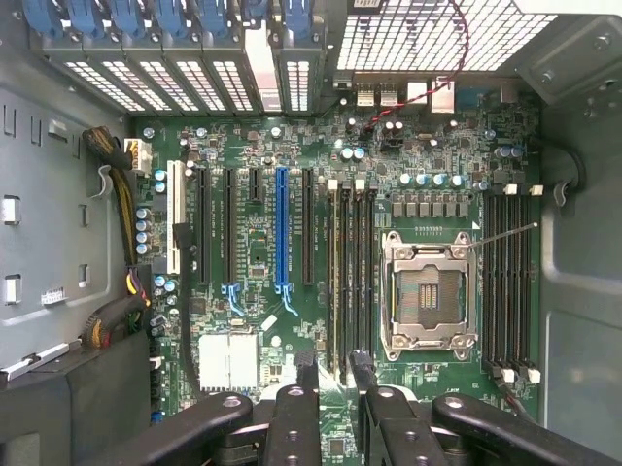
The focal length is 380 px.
Looking at point column 528, row 332 and point column 226, row 71, the one further back is point column 528, row 332.
